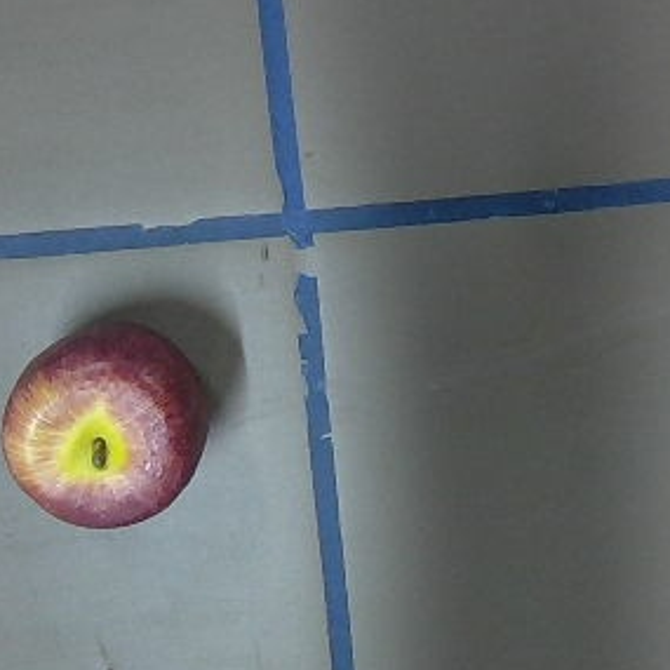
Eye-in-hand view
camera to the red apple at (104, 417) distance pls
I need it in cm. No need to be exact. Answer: 39 cm
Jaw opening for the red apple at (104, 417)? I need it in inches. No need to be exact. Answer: 3 in
